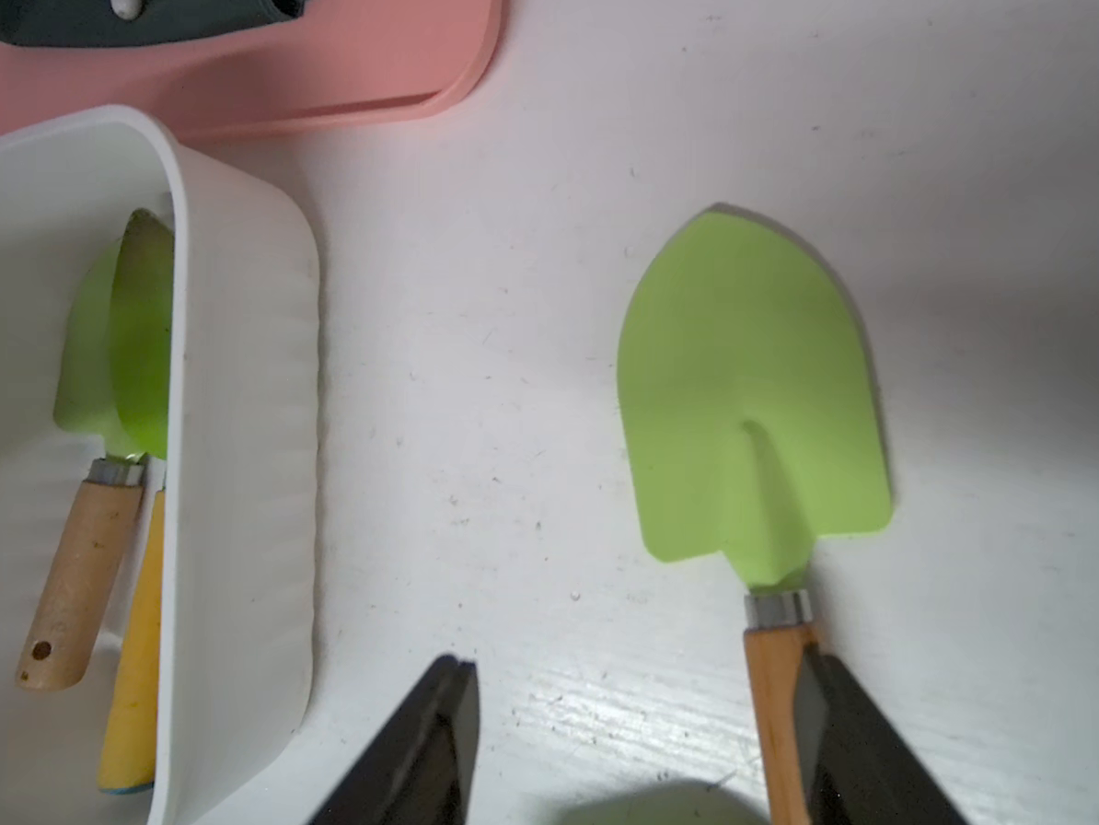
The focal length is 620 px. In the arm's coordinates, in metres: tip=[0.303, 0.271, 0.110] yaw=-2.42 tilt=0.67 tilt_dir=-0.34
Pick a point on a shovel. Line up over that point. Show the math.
Shovel: pixel (746, 378)
Going straight down, the gripper lands at: (748, 551)
Offset right in the image ≈ 0.000 m
Offset up in the image ≈ 0.048 m
Image right, in the arm's axes = (cos(yaw), sin(yaw)) = (cos(-2.42), sin(-2.42)) = (-0.751, -0.661)
Image up, in the arm's axes = (-sin(yaw), cos(yaw)) = (0.661, -0.751)
Move = offset right × image right + offset up × image up = 0.000 × (-0.751, -0.661) + 0.048 × (0.661, -0.751) = (0.032, -0.036) m
Target = tip + move = (0.303, 0.271) + (0.032, -0.036) = (0.335, 0.235) m
Distance to move = √(0.032² + (-0.036)²) = 0.048 m
Lined up before the move (within 0.02 m)? 0.048 ≥ 0.02, so no
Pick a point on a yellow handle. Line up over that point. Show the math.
Yellow handle: pixel (132, 732)
Going straight down, the gripper lands at: (748, 551)
Offset right in the image ≈ -0.221 m
Offset up in the image ≈ -0.072 m
Image right, in the arm's axes = (cos(yaw), sin(yaw)) = (cos(-2.42), sin(-2.42)) = (-0.751, -0.661)
Image up, in the arm's axes = (-sin(yaw), cos(yaw)) = (0.661, -0.751)
Move = offset right × image right + offset up × image up = -0.221 × (-0.751, -0.661) + (-0.072) × (0.661, -0.751) = (0.118, 0.200) m
Target = tip + move = (0.303, 0.271) + (0.118, 0.200) = (0.421, 0.471) m
Distance to move = √(0.118² + 0.200²) = 0.232 m
Lined up before the move (within 0.02 m)? 0.232 ≥ 0.02, so no
